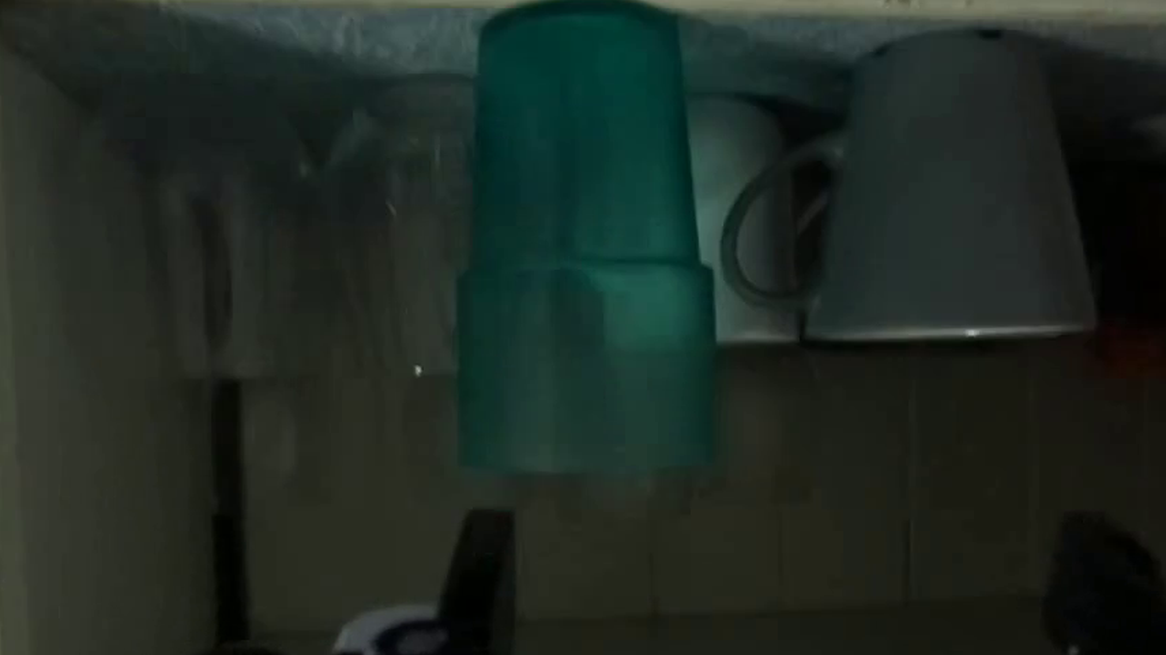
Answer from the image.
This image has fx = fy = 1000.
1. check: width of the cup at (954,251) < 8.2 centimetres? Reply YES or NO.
NO
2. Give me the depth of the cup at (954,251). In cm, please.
33
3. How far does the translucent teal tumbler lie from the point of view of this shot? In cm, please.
29
